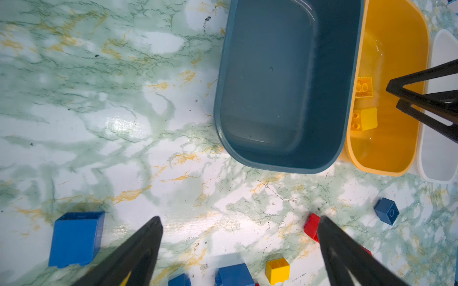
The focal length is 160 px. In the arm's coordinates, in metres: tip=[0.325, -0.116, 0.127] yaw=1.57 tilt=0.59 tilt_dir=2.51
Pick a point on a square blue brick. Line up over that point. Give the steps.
Square blue brick: at (78, 227)
Going straight down, the gripper lands at: (202, 176)
Gap right in the picture ≈ -0.116 m
Gap up in the picture ≈ -0.032 m
Picture right, in the arm's axes = (cos(yaw), sin(yaw)) = (cos(1.57), sin(1.57)) = (0.001, 1.000)
Picture up, in the arm's axes = (-sin(yaw), cos(yaw)) = (-1.000, 0.001)
Move = gap right × picture right + gap up × picture up = -0.116 × (0.001, 1.000) + (-0.032) × (-1.000, 0.001) = (0.032, -0.116) m
Goal = tip + move = (0.325, -0.116) + (0.032, -0.116) = (0.357, -0.232) m
Distance to move = √(0.032² + (-0.116)²) = 0.120 m
Lined up before the move (within 0.02 m)? 0.120 ≥ 0.02, so no
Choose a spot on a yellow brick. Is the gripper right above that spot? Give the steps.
Yellow brick: at (277, 267)
Going straight down, the gripper lands at: (202, 176)
Gap right in the picture ≈ 0.104 m
Gap up in the picture ≈ -0.131 m
Picture right, in the arm's axes = (cos(yaw), sin(yaw)) = (cos(1.57), sin(1.57)) = (0.001, 1.000)
Picture up, in the arm's axes = (-sin(yaw), cos(yaw)) = (-1.000, 0.001)
Move = gap right × picture right + gap up × picture up = 0.104 × (0.001, 1.000) + (-0.131) × (-1.000, 0.001) = (0.131, 0.104) m
Goal = tip + move = (0.325, -0.116) + (0.131, 0.104) = (0.456, -0.012) m
Distance to move = √(0.131² + 0.104²) = 0.167 m
Lined up (within 0.02 m)? 0.167 ≥ 0.02, so no
